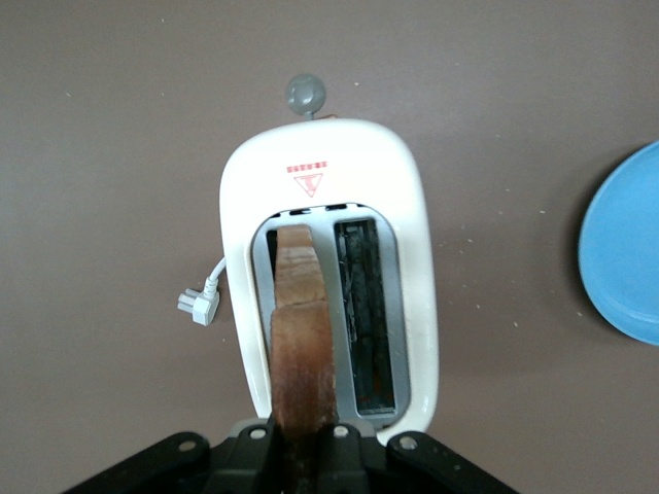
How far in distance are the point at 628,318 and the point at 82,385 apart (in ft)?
1.91

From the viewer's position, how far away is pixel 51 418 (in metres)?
0.47

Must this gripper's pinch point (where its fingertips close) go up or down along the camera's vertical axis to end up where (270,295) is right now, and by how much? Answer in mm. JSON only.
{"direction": "up", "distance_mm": 34}

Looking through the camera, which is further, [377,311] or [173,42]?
[173,42]

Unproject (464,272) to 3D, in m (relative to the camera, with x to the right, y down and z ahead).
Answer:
(0.132, 0.021, 0.397)

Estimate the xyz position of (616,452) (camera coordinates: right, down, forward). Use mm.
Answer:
(299, 212, 417)

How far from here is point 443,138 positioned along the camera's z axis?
377 mm

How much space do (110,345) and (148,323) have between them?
0.180ft

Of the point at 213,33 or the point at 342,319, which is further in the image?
the point at 213,33

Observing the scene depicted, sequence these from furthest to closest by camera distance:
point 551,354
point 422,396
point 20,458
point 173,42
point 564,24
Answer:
1. point 20,458
2. point 551,354
3. point 173,42
4. point 564,24
5. point 422,396

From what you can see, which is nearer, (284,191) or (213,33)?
(284,191)

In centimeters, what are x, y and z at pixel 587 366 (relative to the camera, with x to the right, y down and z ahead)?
(26.0, 11.8, 40.4)

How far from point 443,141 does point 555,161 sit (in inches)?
4.18

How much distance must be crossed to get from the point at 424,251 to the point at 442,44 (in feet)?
0.75

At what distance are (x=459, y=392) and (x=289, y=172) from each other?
0.32 m

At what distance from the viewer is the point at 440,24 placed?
14.15 inches

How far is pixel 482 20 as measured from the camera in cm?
35.6

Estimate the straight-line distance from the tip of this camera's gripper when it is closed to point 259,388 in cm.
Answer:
10.7

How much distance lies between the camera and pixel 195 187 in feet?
1.32

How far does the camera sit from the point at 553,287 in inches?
15.46

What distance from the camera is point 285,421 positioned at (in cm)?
12.1

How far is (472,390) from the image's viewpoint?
1.374ft

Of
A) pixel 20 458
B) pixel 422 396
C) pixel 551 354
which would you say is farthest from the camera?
pixel 20 458

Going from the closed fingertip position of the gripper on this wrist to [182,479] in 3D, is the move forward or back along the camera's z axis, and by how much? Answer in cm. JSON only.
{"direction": "back", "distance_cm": 6.1}

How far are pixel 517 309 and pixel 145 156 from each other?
1.331 feet

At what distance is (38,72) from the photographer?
0.40m

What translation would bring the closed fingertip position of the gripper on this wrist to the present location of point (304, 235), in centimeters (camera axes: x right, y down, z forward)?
(-0.5, -7.1, 4.5)
